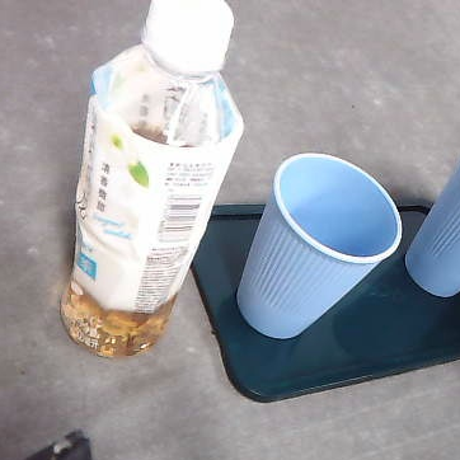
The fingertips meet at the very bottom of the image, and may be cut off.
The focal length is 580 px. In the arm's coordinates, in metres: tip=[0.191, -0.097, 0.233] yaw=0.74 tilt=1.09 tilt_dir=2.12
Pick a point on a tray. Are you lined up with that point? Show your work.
Tray: pixel (294, 383)
Spot straight below the gripper: below the picture
Error right in the picture ≈ 0.074 m
Error up in the picture ≈ 0.152 m
Picture right, in the arm's axes = (cos(yaw), sin(yaw)) = (cos(0.74), sin(0.74)) = (0.738, 0.674)
Picture up, in the arm's axes = (-sin(yaw), cos(yaw)) = (-0.674, 0.738)
Move = error right × picture right + error up × picture up = 0.074 × (0.738, 0.674) + 0.152 × (-0.674, 0.738) = (-0.048, 0.162) m
New position = tip + move = (0.191, -0.097) + (-0.048, 0.162) = (0.143, 0.065) m
Length of the move = √((-0.048)² + 0.162²) = 0.169 m
Lined up (within 0.02 m)? 0.169 ≥ 0.02, so no
